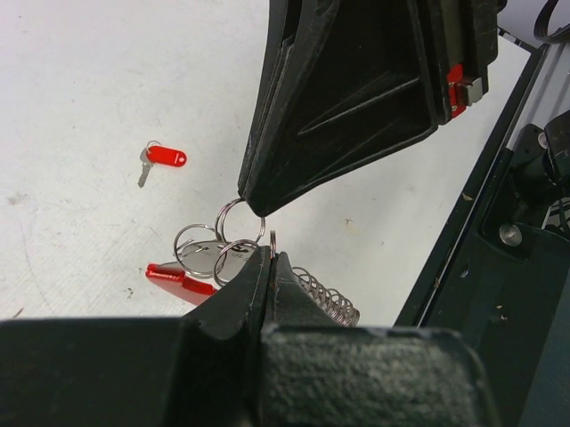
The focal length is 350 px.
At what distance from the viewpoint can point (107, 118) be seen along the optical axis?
17.34 inches

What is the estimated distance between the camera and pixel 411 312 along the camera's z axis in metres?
0.409

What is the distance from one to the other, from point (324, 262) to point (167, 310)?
18.3 cm

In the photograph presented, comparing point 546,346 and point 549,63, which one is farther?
point 549,63

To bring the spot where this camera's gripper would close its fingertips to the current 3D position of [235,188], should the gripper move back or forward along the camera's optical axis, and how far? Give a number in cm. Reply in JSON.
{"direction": "forward", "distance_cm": 28.1}

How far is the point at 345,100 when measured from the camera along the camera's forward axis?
0.415 ft

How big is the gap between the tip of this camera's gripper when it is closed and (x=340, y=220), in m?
0.292

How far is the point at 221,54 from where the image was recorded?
48.9 centimetres

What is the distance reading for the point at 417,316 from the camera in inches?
16.10

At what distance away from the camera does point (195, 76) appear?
47.3cm

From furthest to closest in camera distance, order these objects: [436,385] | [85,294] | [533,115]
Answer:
[533,115], [85,294], [436,385]

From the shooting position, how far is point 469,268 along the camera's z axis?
43.1 cm

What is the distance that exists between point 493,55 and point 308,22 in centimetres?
6.7

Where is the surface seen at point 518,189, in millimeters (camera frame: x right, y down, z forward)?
(307, -37, 452)

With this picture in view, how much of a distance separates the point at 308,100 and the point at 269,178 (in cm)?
3.3

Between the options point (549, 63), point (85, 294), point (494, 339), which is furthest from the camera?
point (549, 63)

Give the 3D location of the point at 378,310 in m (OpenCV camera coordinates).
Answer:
(0.109, 0.107, 0.403)

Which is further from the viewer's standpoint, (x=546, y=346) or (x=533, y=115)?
(x=533, y=115)

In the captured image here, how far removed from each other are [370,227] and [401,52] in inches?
13.06

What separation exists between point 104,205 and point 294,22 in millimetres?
356

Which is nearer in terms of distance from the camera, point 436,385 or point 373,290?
point 436,385

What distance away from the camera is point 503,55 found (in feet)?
1.792

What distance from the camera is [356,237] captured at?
42.7 centimetres

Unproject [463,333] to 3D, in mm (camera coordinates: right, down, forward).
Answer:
(210, 135, 405)

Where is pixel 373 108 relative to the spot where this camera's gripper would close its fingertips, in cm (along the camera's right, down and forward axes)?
(3.8, -5.8, -2.0)

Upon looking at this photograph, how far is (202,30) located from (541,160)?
0.476 metres

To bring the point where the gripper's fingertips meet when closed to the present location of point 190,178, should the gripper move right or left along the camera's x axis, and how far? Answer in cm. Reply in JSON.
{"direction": "left", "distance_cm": 10.8}
